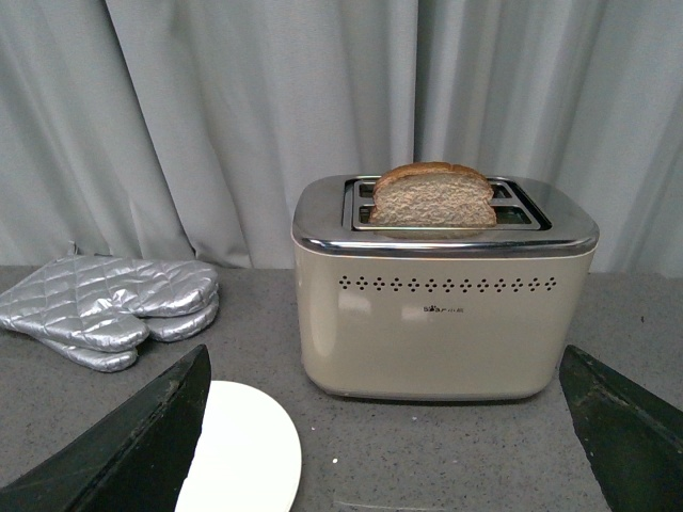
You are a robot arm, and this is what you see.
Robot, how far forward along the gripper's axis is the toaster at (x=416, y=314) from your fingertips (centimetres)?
20.4 cm
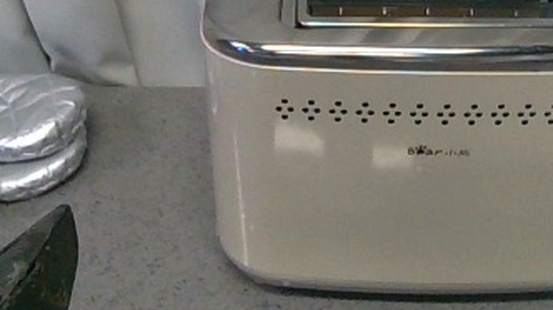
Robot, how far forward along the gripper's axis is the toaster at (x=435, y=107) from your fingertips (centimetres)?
20.1 cm
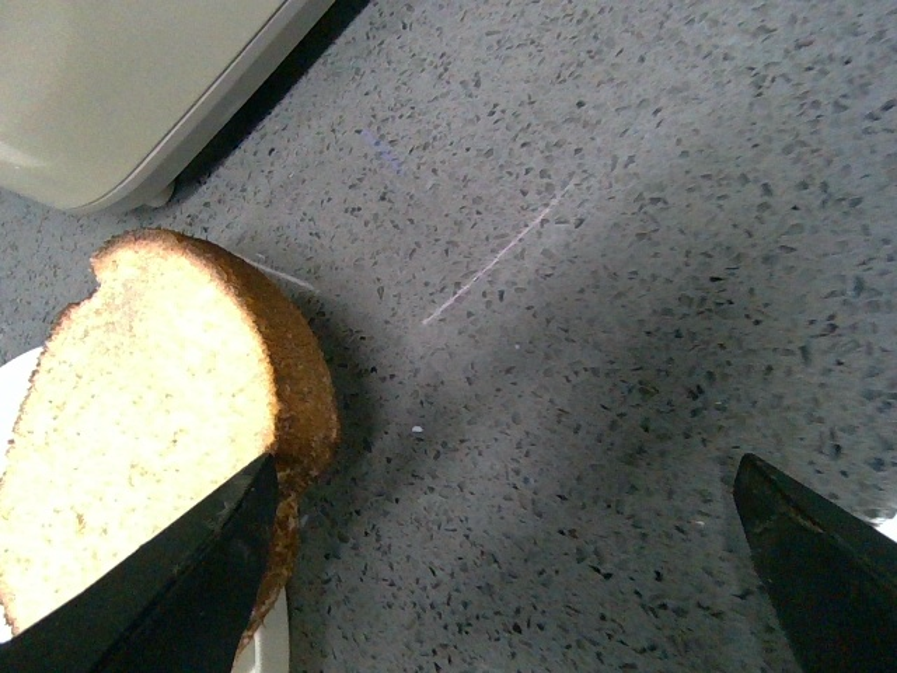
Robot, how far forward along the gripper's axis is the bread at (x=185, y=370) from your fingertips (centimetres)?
3.2 cm
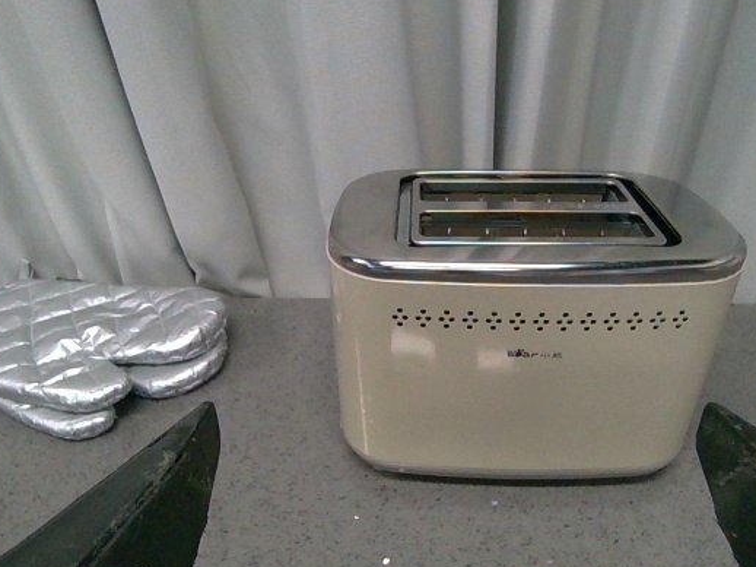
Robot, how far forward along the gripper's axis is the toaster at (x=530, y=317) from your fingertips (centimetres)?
20.2 cm
